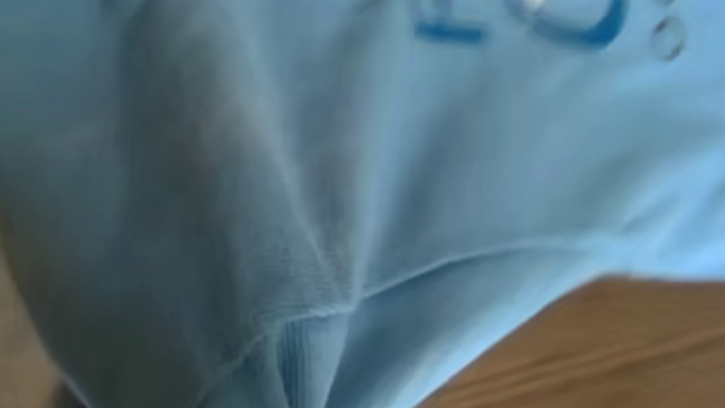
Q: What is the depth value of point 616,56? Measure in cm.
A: I'd estimate 27.0 centimetres.
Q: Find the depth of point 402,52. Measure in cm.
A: Estimated at 23.0 centimetres.
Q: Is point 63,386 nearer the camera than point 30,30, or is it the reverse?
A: Point 30,30 is nearer.
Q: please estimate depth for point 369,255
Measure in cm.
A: Its depth is about 24.2 centimetres.
